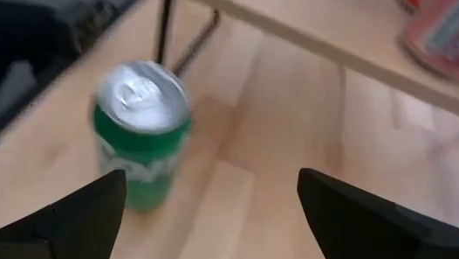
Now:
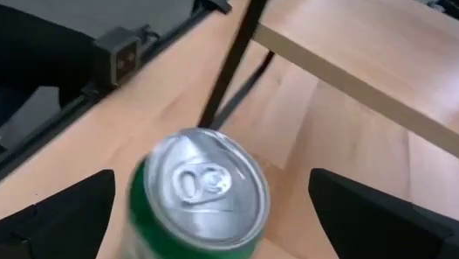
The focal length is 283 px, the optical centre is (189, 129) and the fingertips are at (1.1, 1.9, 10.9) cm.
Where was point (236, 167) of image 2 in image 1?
[162, 82]
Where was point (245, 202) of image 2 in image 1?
[170, 104]
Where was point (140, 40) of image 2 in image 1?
[94, 9]
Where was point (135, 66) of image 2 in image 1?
[95, 34]
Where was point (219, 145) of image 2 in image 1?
[150, 69]
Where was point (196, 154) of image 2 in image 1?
[133, 75]
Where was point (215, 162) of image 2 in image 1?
[146, 79]
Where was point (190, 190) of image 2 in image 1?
[129, 98]
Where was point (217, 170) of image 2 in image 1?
[147, 84]
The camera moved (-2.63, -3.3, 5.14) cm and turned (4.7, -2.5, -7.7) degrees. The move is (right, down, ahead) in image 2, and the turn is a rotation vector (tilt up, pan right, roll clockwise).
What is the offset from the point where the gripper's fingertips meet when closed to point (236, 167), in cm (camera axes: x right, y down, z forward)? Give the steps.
Match in image 1: (162, 82)
Lens distortion: small
With the camera's turn undone = (162, 82) rotated by (-4.7, 2.5, 7.7) degrees = (180, 103)
Disparity in y = 103 - 167 = -64 px
Pixels from centre = 103 - 129 = -26 px
Depth = (focal length * move down - pixels from centre * move ahead) / disparity = (283 * (-3.3) - (-26) * 5.14) / (-64) = (-933.9 - (-133.64)) / (-64) = -800.26 / (-64) = 12.5 cm
Right of the camera = (x - centre x) * depth / focal length = (236 - 189) * 12.5 / 283 = 2.1 cm
Down from the camera = (y - centre y) * depth / focal length = (167 - 129) * 12.5 / 283 = 1.7 cm
Offset = (right, down, depth) - fingertips = (2.1, 1.7, 12.5) - (1.1, 1.9, 10.9) = (1.0, -0.2, 1.6) cm
Would the fingertips close on that exact spot? no
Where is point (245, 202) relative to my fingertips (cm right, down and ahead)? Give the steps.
Match in image 1: (170, 104)
Lens distortion: small
With the camera's turn undone = (170, 104) rotated by (-4.7, 2.5, 7.7) degrees = (184, 126)
Disparity in y = 126 - 202 = -76 px
Pixels from centre = 126 - 129 = -3 px
Depth = (focal length * move down - pixels from centre * move ahead) / disparity = (283 * (-3.3) - (-3) * 5.14) / (-76) = (-933.9 - (-15.42)) / (-76) = -918.48 / (-76) = 12.1 cm
Right of the camera = (x - centre x) * depth / focal length = (245 - 189) * 12.1 / 283 = 2.4 cm
Down from the camera = (y - centre y) * depth / focal length = (202 - 129) * 12.1 / 283 = 3.1 cm
Offset = (right, down, depth) - fingertips = (2.4, 3.1, 12.1) - (1.1, 1.9, 10.9) = (1.3, 1.2, 1.2) cm
Would the fingertips close on that exact spot? maybe
